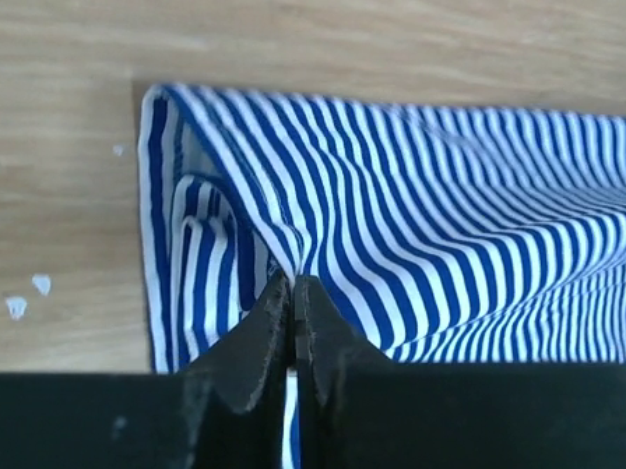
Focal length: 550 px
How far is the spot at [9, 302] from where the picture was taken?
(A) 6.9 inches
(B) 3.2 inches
(A)
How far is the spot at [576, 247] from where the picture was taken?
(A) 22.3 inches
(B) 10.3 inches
(B)
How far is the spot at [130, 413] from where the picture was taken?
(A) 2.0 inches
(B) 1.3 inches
(B)
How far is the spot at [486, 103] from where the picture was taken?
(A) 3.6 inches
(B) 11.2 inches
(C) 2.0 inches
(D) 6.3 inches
(B)
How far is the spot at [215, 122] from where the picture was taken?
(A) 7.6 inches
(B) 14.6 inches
(A)
